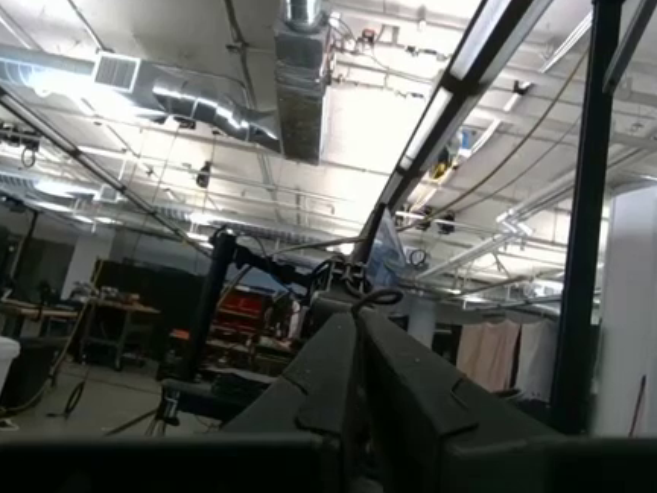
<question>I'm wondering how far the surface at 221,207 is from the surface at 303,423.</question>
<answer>approx 18.7 feet</answer>
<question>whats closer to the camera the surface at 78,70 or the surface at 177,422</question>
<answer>The surface at 177,422 is closer to the camera.</answer>
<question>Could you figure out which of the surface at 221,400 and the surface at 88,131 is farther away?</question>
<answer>Farther: the surface at 88,131</answer>
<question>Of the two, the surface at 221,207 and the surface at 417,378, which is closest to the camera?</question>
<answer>The nearer one is the surface at 417,378.</answer>
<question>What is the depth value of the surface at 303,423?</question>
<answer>Depth: 0.2 feet.</answer>
